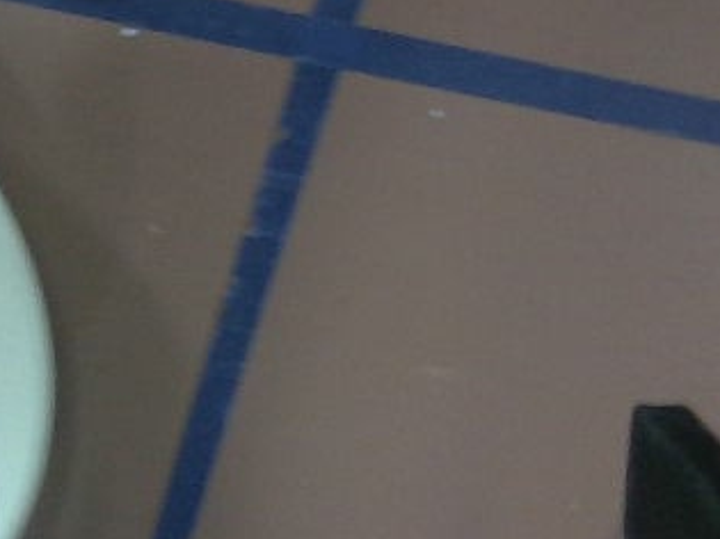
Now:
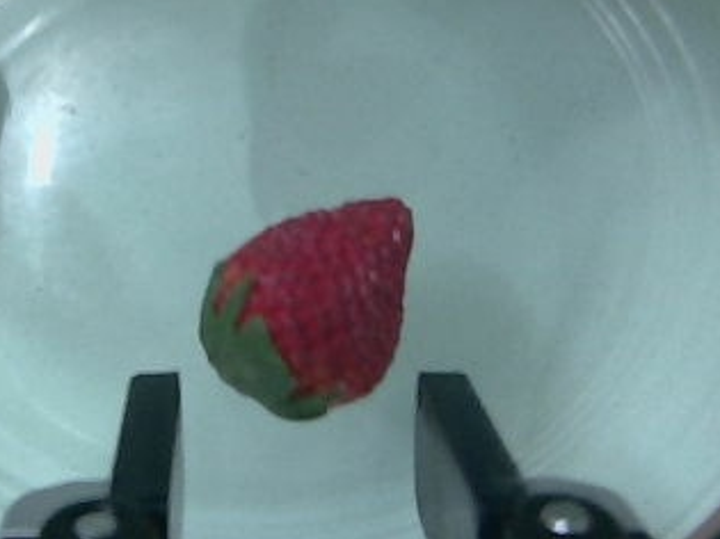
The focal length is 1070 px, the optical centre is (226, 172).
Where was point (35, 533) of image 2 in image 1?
on the gripper
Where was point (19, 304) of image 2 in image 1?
out of view
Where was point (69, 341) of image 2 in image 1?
out of view
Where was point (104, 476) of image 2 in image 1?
on the gripper
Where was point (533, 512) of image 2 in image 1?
on the gripper
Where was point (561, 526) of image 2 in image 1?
on the gripper
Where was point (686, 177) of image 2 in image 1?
out of view
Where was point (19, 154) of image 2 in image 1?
out of view
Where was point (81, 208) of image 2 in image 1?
out of view
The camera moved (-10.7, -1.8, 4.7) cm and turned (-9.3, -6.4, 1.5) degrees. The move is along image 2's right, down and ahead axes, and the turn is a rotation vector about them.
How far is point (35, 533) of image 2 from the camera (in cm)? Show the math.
Same point in image 1: it moves with the camera, so can't triangulate
Estimated depth ≈ 10.9 cm
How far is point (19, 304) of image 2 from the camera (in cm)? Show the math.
Same point in image 1: out of view, so can't triangulate
Estimated depth ≈ 20.9 cm
